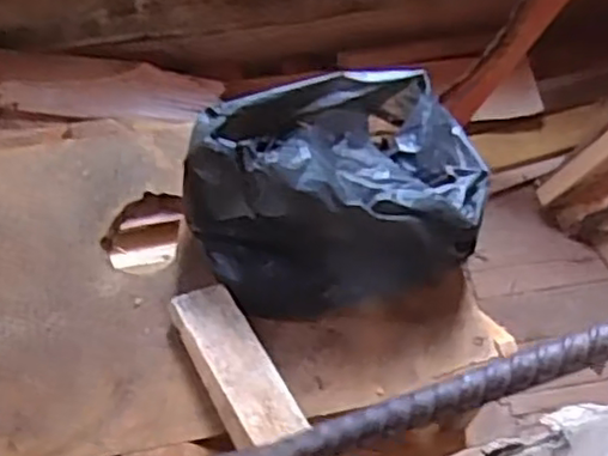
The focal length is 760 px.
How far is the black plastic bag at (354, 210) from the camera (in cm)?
62.1
